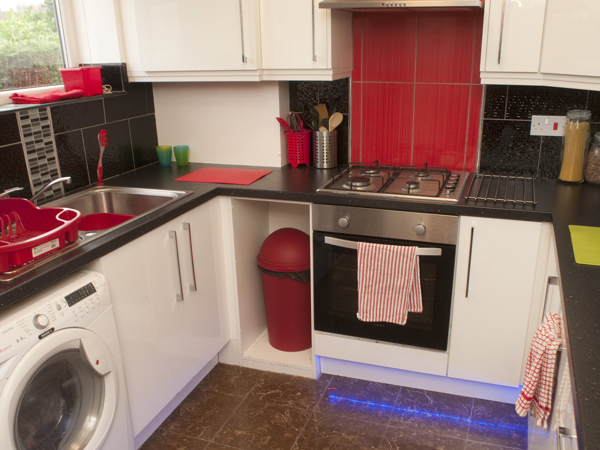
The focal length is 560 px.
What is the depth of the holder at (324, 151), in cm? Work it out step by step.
Edges: (324, 131), (324, 168)
True span ≈ 18.9 cm
Apparent span = 168 - 131 = 37 px
Distance from the camera = focal length * true span / apparent span = 560 * 18.9 / 37 = 286.1 cm
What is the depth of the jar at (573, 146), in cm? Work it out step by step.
Edges: (579, 110), (571, 183)
True span ≈ 32.3 cm
Apparent span = sqrt((579 - 571)^2 + (183 - 110)^2) = 73 px
Distance from the camera = focal length * true span / apparent span = 560 * 32.3 / 73 = 247.8 cm
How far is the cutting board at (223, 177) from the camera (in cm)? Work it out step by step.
Edges: (174, 179), (271, 171)
True span ≈ 46.4 cm
Apparent span = sqrt((271 - 174)^2 + (179 - 171)^2) = 97 px
Distance from the camera = focal length * true span / apparent span = 560 * 46.4 / 97 = 267.9 cm
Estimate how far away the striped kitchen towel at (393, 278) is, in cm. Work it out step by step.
Edges: (390, 244), (390, 322)
True span ≈ 32.2 cm
Apparent span = 322 - 244 = 78 px
Distance from the camera = focal length * true span / apparent span = 560 * 32.2 / 78 = 231.2 cm
